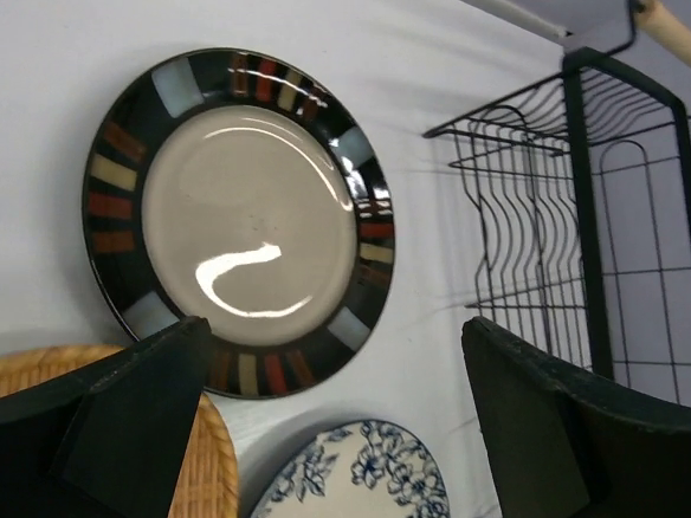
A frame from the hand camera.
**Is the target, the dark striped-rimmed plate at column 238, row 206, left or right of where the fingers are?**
The dark striped-rimmed plate at column 238, row 206 lies to the gripper's left.

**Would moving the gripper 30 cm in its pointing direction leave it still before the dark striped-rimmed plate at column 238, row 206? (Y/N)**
N

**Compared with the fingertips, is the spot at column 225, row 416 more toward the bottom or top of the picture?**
The spot at column 225, row 416 is closer to the bottom edge than the fingertips.

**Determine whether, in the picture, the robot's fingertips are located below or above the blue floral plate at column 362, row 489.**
In the picture, the robot's fingertips are above the blue floral plate at column 362, row 489.

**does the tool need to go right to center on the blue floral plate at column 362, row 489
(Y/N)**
Y

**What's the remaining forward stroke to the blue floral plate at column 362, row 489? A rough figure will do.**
Looking down the gripper's axis, the fingertips are behind the blue floral plate at column 362, row 489 by 0.01 m.

